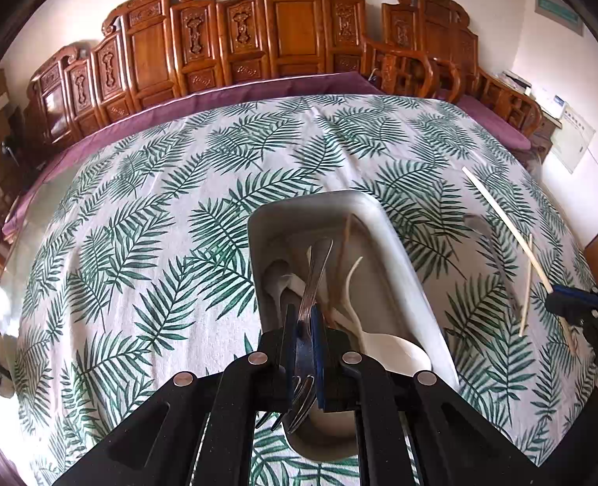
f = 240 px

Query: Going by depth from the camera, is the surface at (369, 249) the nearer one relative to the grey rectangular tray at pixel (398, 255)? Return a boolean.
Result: False
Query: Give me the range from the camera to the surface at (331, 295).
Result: ~21 cm
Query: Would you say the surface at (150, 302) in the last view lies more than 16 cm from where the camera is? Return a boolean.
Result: True
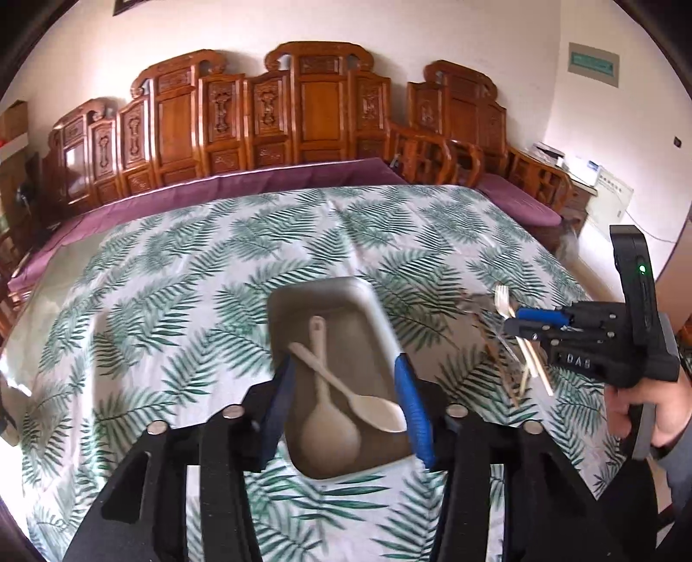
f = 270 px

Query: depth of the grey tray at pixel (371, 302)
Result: ~30 cm
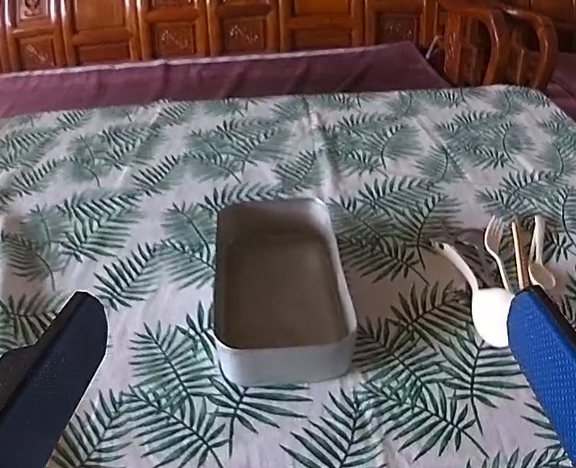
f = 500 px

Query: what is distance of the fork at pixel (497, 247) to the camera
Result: ~55 cm
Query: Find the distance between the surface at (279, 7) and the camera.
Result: ~140 cm
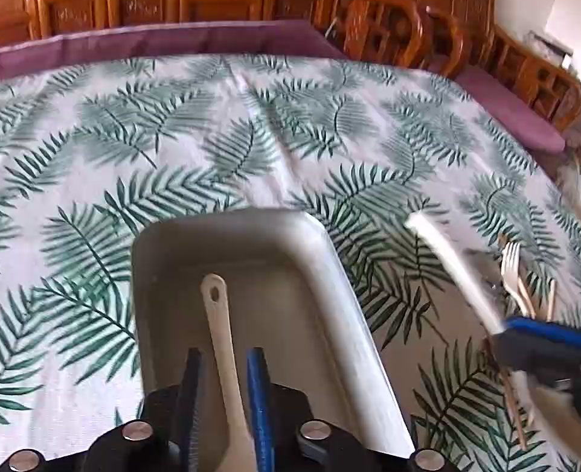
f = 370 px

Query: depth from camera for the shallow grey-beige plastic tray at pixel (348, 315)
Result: ~21 cm
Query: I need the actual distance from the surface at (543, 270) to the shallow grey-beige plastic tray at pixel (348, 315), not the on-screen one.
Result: ~30 cm
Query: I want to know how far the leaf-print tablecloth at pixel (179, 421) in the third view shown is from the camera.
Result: ~40 cm
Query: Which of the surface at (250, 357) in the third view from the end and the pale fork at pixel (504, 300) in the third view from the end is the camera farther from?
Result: The pale fork at pixel (504, 300) in the third view from the end
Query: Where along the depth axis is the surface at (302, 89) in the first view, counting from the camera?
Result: ~81 cm
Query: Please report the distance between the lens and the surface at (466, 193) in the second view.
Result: ~70 cm
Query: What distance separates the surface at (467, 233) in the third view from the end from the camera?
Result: ~52 cm
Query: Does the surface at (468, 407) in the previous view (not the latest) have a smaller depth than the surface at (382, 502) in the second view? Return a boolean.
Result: False
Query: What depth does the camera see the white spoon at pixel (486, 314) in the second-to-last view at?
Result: ~44 cm
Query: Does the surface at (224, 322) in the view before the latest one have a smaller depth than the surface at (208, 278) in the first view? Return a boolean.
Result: False
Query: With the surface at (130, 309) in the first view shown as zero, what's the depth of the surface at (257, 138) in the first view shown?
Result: ~17 cm
